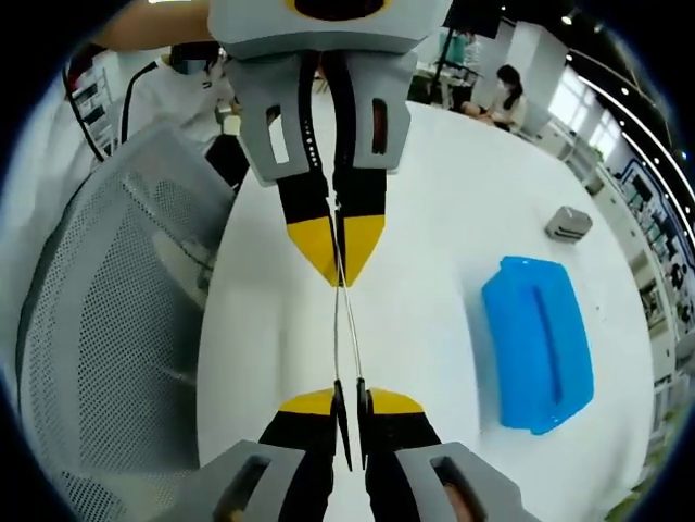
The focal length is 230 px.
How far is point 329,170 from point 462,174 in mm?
223

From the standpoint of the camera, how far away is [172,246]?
0.193 meters

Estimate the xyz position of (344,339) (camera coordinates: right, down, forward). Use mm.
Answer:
(-4, 51, 185)

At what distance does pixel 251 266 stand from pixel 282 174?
14.2 cm

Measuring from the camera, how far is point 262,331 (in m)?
0.183

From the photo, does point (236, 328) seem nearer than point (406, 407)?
No

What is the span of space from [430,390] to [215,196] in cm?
31.2

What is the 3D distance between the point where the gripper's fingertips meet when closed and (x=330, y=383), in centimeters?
5.0

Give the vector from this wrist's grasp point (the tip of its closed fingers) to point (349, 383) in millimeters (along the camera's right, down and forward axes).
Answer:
(-5, 21, 43)

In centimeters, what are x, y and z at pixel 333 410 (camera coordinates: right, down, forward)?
(-0.7, 5.4, 8.3)

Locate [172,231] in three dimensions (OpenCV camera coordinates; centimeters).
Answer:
(-19.3, -5.2, 19.1)

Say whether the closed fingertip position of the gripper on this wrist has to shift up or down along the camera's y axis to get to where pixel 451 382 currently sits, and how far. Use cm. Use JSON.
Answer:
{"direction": "down", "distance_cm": 2.8}

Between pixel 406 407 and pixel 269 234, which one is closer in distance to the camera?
pixel 406 407

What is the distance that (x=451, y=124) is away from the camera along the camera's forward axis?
18.17 inches

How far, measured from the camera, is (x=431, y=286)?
0.217 metres

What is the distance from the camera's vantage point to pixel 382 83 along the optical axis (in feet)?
0.232

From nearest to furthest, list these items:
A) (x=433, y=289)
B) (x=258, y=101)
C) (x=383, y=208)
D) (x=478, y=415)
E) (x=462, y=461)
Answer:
(x=462, y=461) → (x=258, y=101) → (x=383, y=208) → (x=478, y=415) → (x=433, y=289)

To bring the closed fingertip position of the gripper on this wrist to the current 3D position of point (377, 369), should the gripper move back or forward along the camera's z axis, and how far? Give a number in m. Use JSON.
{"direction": "forward", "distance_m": 0.050}

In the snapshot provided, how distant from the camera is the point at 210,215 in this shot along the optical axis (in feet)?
0.769

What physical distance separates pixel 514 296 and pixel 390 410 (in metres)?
0.156

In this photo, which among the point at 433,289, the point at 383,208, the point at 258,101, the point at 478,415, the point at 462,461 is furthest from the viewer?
the point at 433,289

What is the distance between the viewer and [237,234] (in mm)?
230

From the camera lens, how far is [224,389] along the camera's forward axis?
0.505 feet

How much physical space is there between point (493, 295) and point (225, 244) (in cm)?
28.4

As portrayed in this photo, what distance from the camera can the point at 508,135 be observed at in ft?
1.760

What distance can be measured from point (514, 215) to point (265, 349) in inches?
15.42
